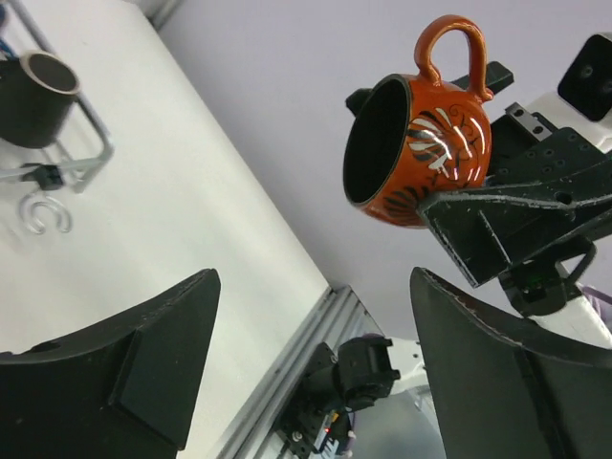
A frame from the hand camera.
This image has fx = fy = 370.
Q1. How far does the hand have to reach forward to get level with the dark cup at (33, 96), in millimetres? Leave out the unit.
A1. 228

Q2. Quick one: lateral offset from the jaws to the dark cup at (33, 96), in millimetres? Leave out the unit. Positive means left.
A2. 257

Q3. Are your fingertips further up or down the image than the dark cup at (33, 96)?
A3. down

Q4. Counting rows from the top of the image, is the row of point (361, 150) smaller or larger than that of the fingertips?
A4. smaller

